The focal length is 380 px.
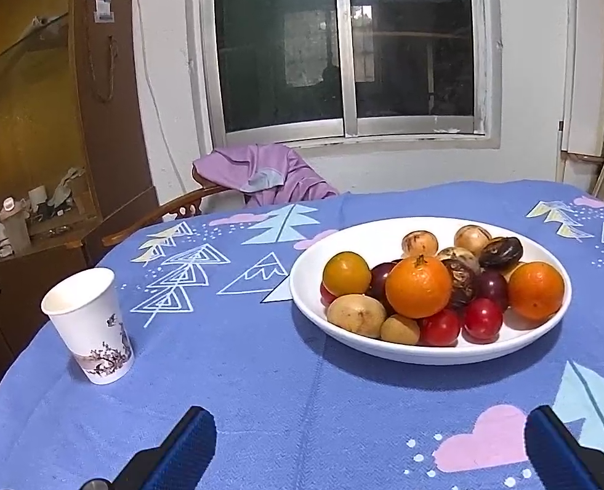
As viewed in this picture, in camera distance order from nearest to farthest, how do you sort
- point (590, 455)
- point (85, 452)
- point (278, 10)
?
point (590, 455) → point (85, 452) → point (278, 10)

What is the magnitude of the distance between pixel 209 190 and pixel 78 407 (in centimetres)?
99.3

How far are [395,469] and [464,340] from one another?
12.2 centimetres

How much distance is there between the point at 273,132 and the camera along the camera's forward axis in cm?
152.8

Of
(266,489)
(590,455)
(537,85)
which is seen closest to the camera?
(590,455)

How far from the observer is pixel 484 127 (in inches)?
55.39

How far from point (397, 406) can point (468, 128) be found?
148.7 cm

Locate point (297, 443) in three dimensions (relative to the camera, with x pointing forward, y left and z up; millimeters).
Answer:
(212, 6, -122)

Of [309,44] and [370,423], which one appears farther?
[309,44]

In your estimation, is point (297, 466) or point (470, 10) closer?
point (297, 466)

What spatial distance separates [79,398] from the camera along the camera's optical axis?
27.3 cm

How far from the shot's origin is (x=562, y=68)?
1.148m

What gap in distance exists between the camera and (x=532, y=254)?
340mm

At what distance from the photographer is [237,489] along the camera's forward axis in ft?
0.610

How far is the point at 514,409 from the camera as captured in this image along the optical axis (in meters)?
0.202

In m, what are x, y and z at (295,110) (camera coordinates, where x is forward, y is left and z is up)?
(1.503, 0.043, 0.558)

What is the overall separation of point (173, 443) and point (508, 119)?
157.1 centimetres

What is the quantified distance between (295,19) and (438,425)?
154.6cm

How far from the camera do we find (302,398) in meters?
0.249

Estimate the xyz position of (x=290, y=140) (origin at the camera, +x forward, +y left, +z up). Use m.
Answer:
(1.530, 0.058, 0.433)

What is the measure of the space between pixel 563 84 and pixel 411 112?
2.163ft

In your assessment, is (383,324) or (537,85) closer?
(383,324)

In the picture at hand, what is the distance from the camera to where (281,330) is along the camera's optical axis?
0.328 m
